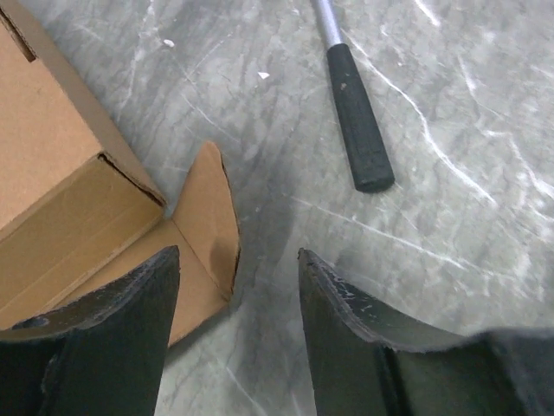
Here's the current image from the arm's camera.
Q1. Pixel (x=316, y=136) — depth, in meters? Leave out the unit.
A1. 0.197

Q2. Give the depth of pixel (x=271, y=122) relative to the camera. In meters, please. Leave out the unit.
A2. 0.203

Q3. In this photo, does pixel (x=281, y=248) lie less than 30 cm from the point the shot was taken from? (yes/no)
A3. Yes

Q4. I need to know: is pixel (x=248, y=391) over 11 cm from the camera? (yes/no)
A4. Yes

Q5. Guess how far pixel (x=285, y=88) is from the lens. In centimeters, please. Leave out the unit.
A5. 20.8

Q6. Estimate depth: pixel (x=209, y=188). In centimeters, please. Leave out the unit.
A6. 16.2

